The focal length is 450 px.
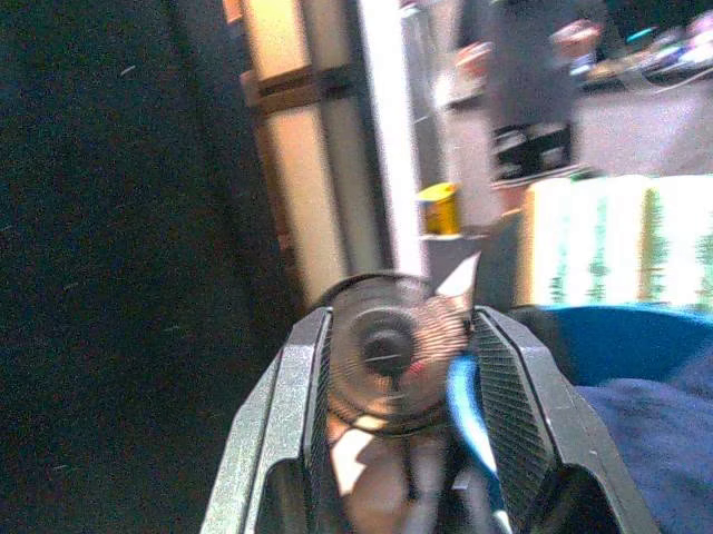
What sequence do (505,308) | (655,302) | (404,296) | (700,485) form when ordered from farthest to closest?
(404,296) → (505,308) → (655,302) → (700,485)

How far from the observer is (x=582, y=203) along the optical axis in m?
0.550

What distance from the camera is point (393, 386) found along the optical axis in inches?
33.90

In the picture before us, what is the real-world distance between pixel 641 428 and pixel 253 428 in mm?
352

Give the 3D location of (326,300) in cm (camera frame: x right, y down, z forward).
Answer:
(-5.6, 8.1, 85.7)

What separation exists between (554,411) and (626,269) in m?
0.534

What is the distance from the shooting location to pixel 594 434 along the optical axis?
0.232 ft

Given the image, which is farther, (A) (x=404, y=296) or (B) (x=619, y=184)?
(A) (x=404, y=296)

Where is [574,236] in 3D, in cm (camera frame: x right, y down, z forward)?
(27.0, -2.7, 55.4)

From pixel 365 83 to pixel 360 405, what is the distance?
85.7cm

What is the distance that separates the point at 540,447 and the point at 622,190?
0.549m

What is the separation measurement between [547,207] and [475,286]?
18.4 centimetres

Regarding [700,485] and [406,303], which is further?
[406,303]

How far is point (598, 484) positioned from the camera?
64 millimetres

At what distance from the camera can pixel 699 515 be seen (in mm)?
243

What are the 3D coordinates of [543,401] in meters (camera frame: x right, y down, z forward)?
(0.032, 0.025, 0.076)

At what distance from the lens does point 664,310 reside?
0.473m

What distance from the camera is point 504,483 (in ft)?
0.291

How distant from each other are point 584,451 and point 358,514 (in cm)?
107.8

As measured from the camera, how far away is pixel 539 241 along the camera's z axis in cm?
57.5

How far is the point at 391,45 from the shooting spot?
1313 millimetres

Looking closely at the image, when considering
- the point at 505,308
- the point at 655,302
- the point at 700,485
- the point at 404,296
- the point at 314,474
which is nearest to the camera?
the point at 314,474

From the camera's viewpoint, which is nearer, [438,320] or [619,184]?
[619,184]
